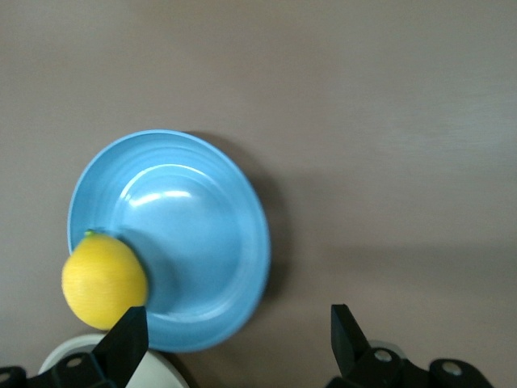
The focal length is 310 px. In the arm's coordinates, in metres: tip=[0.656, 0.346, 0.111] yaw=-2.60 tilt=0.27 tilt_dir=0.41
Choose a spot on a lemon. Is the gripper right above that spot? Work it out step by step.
Lemon: at (102, 276)
Going straight down, the gripper lands at: (280, 254)
Offset right in the image ≈ -0.141 m
Offset up in the image ≈ -0.015 m
Image right, in the arm's axes = (cos(yaw), sin(yaw)) = (cos(-2.60), sin(-2.60)) = (-0.857, -0.516)
Image up, in the arm's axes = (-sin(yaw), cos(yaw)) = (0.516, -0.857)
Move = offset right * image right + offset up * image up = -0.141 * (-0.857, -0.516) + (-0.015) * (0.516, -0.857) = (0.113, 0.086) m
Target = tip + move = (0.656, 0.346) + (0.113, 0.086) = (0.769, 0.432) m
Distance to move = sqrt(0.113^2 + 0.086^2) = 0.142 m
Lined up (within 0.02 m)? 0.142 >= 0.02, so no
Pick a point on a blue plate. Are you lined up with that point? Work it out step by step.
Blue plate: at (160, 190)
Going straight down, the gripper lands at: (280, 254)
Offset right in the image ≈ -0.108 m
Offset up in the image ≈ 0.055 m
Image right, in the arm's axes = (cos(yaw), sin(yaw)) = (cos(-2.60), sin(-2.60)) = (-0.857, -0.516)
Image up, in the arm's axes = (-sin(yaw), cos(yaw)) = (0.516, -0.857)
Move = offset right * image right + offset up * image up = -0.108 * (-0.857, -0.516) + 0.055 * (0.516, -0.857) = (0.121, 0.009) m
Target = tip + move = (0.656, 0.346) + (0.121, 0.009) = (0.777, 0.355) m
Distance to move = sqrt(0.121^2 + 0.009^2) = 0.121 m
Lined up (within 0.02 m)? 0.121 >= 0.02, so no
